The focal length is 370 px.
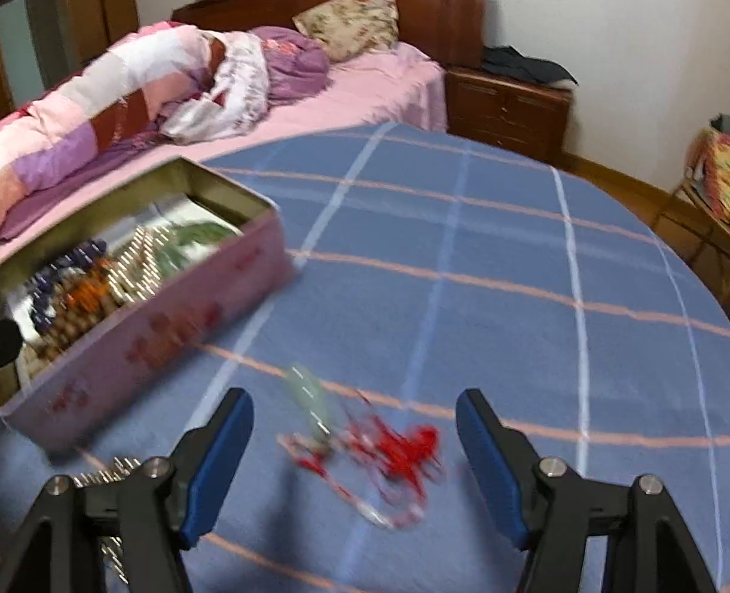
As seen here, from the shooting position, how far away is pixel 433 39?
129.9cm

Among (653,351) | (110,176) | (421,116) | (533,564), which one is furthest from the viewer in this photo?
(421,116)

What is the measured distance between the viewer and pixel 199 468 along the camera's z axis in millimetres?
72

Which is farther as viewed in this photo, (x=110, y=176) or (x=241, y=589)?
(x=110, y=176)

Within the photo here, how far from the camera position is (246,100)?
2.610 feet

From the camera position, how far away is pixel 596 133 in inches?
57.02

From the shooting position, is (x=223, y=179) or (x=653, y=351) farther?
(x=223, y=179)

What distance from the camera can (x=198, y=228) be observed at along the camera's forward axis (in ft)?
0.73

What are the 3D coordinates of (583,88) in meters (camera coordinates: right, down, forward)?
(1.073, -1.005, 1.335)

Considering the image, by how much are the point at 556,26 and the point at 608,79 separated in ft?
1.15

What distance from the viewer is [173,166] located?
26.4cm

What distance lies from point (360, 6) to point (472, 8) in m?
0.48

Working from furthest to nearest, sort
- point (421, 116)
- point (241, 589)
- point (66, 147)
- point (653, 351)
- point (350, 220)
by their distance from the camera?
point (421, 116), point (66, 147), point (350, 220), point (653, 351), point (241, 589)

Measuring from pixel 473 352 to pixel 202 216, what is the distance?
22.6 centimetres

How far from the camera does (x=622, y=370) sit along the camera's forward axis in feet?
0.55

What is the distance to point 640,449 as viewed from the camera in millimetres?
134

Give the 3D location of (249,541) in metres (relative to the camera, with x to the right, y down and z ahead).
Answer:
(-0.046, 0.099, 0.119)

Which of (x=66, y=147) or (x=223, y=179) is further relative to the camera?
(x=66, y=147)

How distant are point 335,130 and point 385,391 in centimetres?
30.3

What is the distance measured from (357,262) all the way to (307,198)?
86mm

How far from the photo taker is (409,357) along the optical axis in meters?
0.18

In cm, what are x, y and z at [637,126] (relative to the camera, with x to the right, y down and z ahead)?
(136.4, -84.5, 130.3)

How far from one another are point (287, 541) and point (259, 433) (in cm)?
5.3
